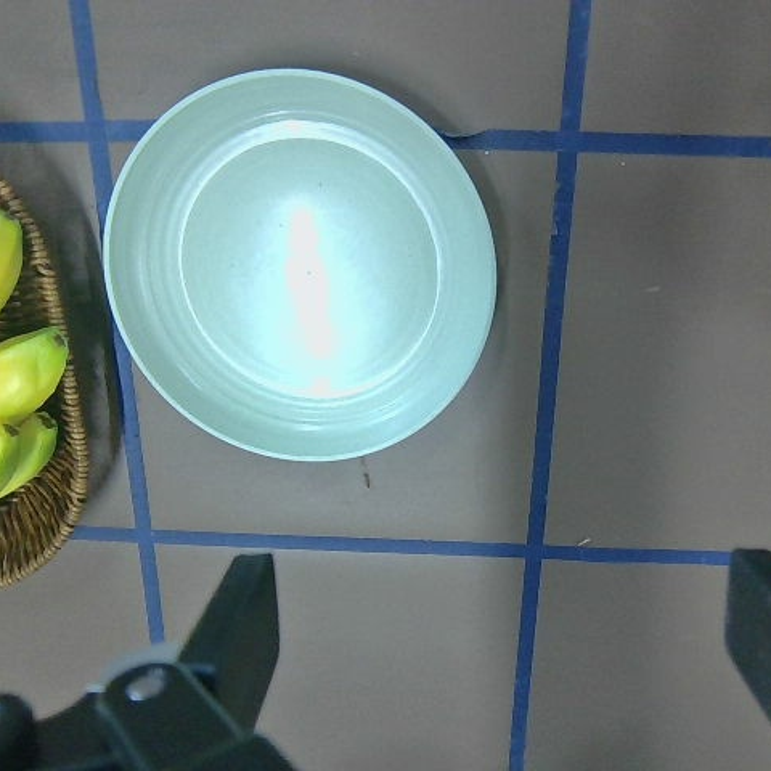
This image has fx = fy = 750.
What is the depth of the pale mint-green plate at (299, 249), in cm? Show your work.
Actual span ≈ 19.5 cm
Edge pixels: (120, 175), (479, 355)
Apparent span = sqrt((479 - 120)^2 + (355 - 175)^2) = 402 px
Depth = focal length * actual span / apparent span = 750 * 19.5 / 402 = 36.4 cm
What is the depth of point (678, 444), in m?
0.427
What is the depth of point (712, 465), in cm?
43.1
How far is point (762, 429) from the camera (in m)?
0.423
